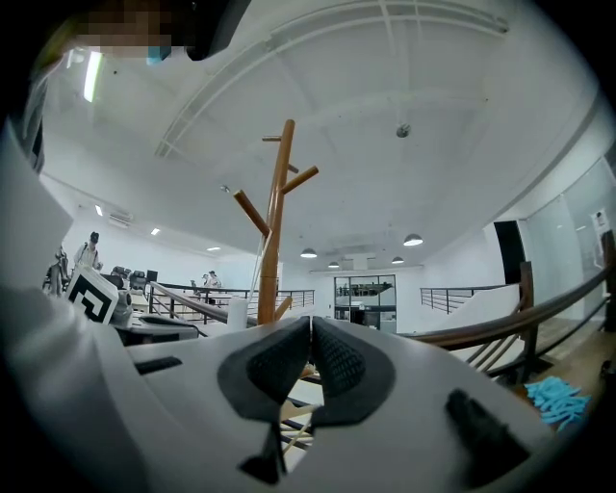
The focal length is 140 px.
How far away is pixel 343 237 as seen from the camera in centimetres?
546.5

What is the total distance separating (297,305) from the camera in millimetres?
6650

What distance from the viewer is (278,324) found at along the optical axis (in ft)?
0.295

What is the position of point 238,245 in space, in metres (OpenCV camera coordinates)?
(-2.702, -0.057, 5.208)

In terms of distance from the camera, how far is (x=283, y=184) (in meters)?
0.321

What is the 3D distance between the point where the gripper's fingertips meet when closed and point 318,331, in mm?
19

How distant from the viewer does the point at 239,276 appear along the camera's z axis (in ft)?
17.873

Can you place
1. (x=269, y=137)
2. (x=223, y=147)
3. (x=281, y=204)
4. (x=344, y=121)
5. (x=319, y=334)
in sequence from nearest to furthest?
(x=319, y=334) → (x=281, y=204) → (x=269, y=137) → (x=344, y=121) → (x=223, y=147)

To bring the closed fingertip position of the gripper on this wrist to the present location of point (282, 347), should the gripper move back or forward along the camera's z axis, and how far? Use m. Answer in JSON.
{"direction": "back", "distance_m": 0.034}

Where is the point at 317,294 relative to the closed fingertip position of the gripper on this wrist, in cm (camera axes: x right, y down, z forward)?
(42.9, 252.0, 752.3)

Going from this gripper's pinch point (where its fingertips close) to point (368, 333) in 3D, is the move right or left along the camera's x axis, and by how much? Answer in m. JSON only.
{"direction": "right", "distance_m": 0.042}

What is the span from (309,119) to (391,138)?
1.464m

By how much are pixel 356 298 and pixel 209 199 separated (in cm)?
749.8

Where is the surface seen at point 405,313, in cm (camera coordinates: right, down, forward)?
(451.3, 313.6, 574.2)

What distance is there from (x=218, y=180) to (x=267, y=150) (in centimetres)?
154.7

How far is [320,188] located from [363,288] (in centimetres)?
573.2

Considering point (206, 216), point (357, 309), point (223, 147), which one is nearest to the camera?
point (223, 147)

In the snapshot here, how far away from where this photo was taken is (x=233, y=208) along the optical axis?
3788 millimetres

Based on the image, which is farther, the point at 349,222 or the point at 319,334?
the point at 349,222

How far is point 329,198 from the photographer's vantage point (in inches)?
148.15

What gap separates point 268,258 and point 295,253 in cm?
598.0

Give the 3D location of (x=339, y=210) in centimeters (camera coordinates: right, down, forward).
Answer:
(87.7, -105.9, 414.2)

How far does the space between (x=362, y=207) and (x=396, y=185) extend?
44.18 inches

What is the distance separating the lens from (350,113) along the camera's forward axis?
1768 mm

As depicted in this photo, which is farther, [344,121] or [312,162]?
[312,162]

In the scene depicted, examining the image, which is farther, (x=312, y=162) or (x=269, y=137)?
(x=312, y=162)

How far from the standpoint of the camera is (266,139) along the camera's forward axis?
0.423 m
